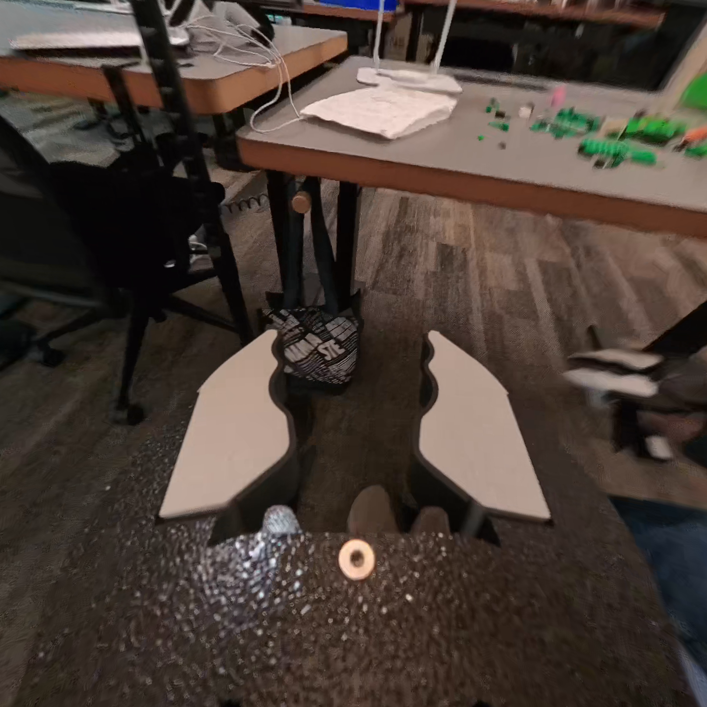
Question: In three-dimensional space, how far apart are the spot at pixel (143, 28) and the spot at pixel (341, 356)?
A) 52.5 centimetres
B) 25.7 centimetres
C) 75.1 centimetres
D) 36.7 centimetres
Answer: A

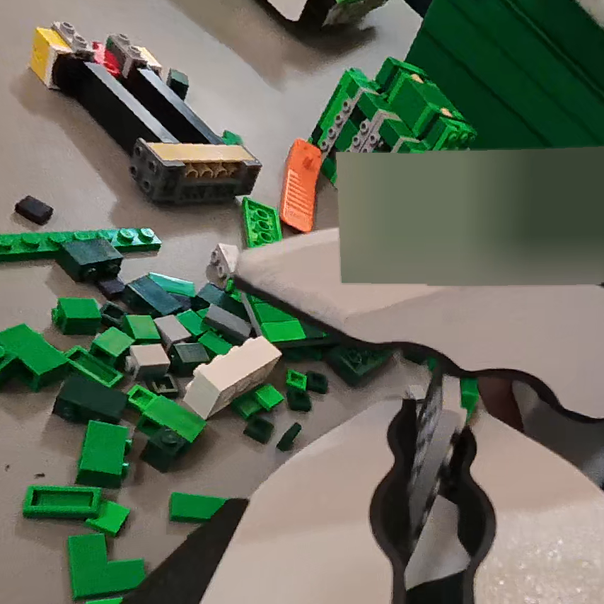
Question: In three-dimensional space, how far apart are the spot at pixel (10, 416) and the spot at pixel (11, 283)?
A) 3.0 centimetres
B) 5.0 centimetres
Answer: B

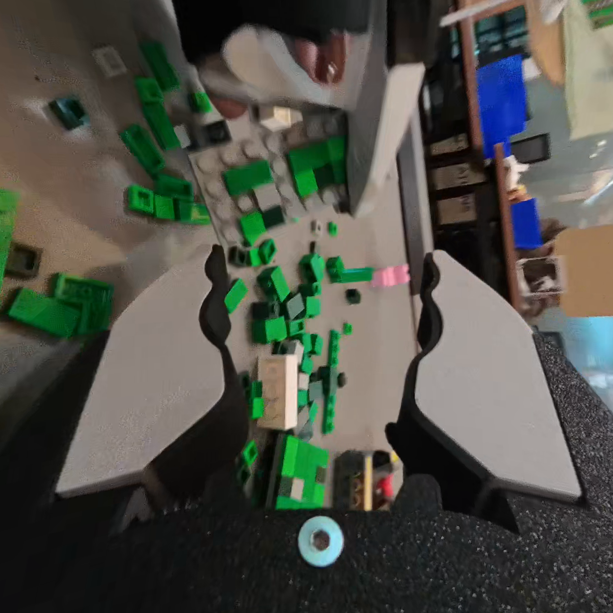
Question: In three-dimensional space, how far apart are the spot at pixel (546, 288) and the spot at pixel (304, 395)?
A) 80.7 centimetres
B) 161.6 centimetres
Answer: B

